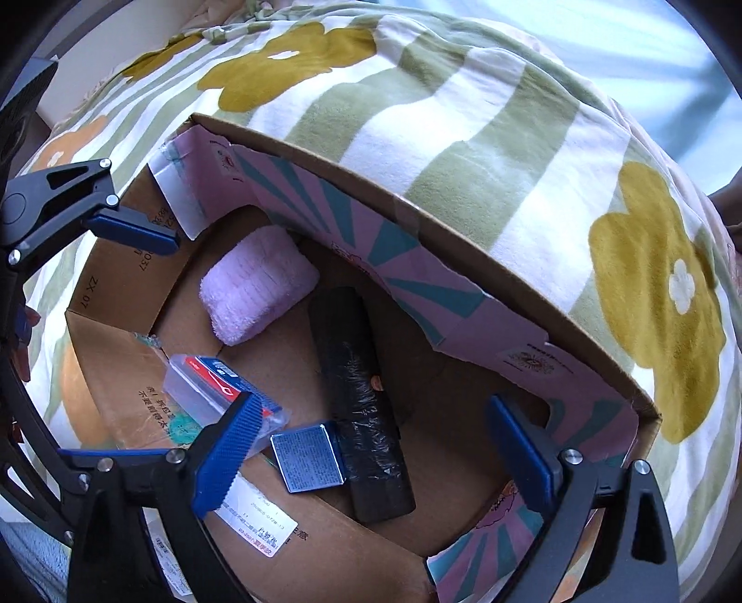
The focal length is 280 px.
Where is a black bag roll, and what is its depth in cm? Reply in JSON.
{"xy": [377, 476], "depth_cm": 14.2}
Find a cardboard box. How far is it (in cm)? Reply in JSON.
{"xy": [127, 291], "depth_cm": 16.0}
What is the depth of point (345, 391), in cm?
15.9
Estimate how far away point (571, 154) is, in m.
0.195
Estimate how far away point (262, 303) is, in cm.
16.7
